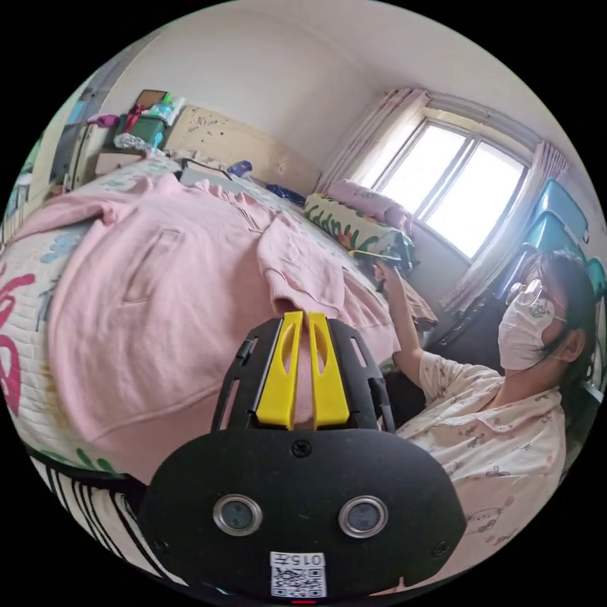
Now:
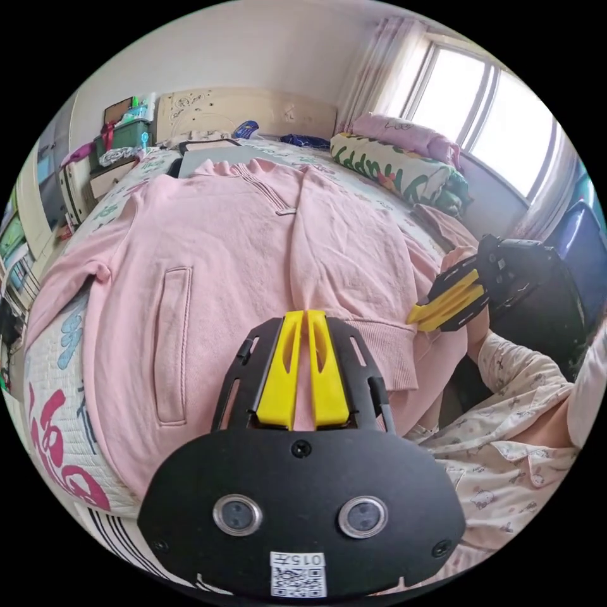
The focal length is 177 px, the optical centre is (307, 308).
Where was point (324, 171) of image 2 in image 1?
[293, 219]
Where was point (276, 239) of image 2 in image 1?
[245, 242]
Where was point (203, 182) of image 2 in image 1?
[198, 194]
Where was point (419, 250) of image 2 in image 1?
[355, 281]
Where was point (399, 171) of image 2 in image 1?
[356, 231]
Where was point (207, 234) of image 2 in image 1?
[197, 224]
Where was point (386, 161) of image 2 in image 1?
[347, 222]
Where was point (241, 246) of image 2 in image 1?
[219, 237]
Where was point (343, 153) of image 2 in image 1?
[314, 211]
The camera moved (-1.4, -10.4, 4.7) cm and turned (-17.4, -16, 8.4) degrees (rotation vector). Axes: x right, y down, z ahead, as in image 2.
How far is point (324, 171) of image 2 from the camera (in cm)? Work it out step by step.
Match in image 1: (293, 219)
Lens distortion: too large to triangulate
Depth by eye: about 61.4 cm
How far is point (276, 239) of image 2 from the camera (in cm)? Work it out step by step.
Match in image 1: (245, 242)
Lens distortion: small
Without the rotation = (245, 242) rotated by (17.4, 16, -8.4) degrees = (277, 186)
Parallax in y = 186 - 239 = -53 px
Pixels from centre = 186 - 308 = -122 px
Depth = (focal length * move down - pixels from centre * move ahead) / parallax = (177 * (-10.4) - (-122) * 4.7) / (-53) = (-1840.8 - (-573.4)) / (-53) = -1267.4 / (-53) = 23.9 cm
